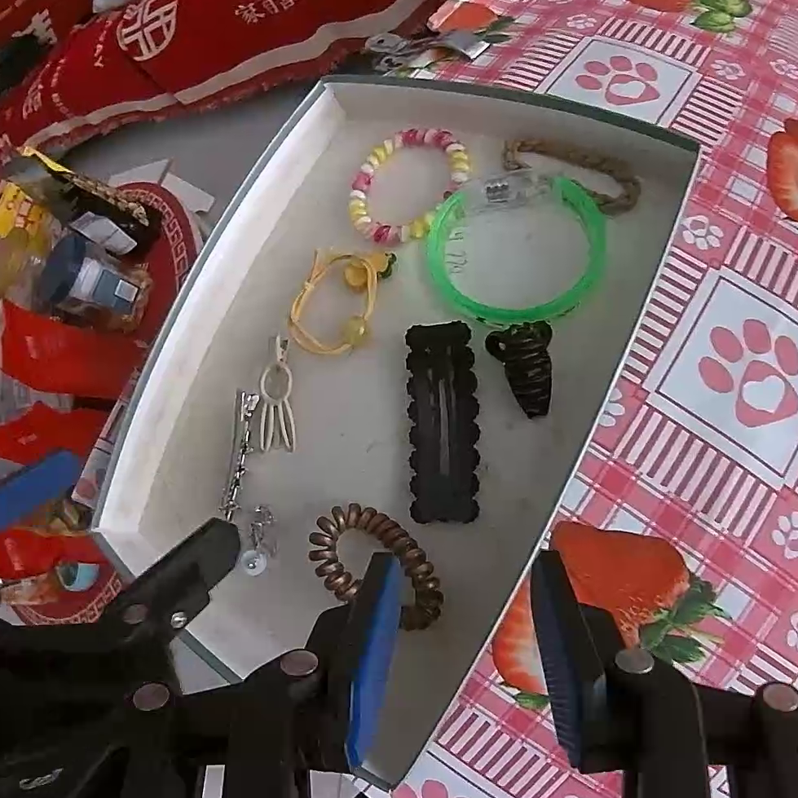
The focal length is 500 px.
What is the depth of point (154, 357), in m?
0.224
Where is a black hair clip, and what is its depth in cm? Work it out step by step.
Pixel: (442, 381)
Endpoints: (440, 324), (446, 521)
Span in pixels = √((446 − 440)² + (521 − 324)²) = 197 px
Physical span ≈ 8.0 cm
Distance from the camera = focal length × physical span ÷ span in pixels = 500 × 8.0 ÷ 197 = 20.3 cm
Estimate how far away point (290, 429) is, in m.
0.226
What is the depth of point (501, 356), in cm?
19.9
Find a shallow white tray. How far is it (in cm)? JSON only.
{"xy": [215, 340], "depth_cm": 25.2}
